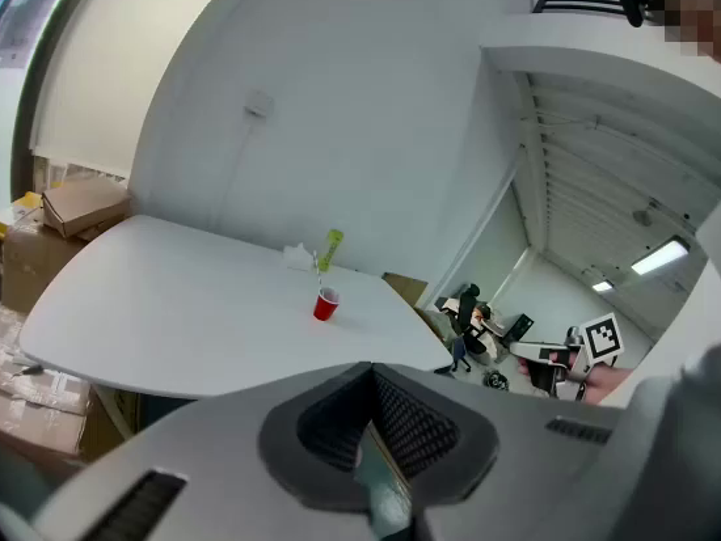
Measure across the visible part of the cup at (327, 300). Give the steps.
Real size ~ 9.3 cm
Edges: (322, 320), (331, 289)
Apparent size = sqrt((331 - 322)**2 + (320 - 289)**2) = 32 px
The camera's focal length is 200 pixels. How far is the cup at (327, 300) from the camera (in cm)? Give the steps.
Distance from the camera = focal length * real size / apparent size = 200 * 9.3 / 32 = 58.1 cm
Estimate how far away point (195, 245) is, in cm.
50.1
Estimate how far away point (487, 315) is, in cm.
448.5
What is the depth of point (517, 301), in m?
4.438
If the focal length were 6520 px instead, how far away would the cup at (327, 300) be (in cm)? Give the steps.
Distance from the camera = focal length * real size / apparent size = 6520 * 9.3 / 32 = 1894.9 cm
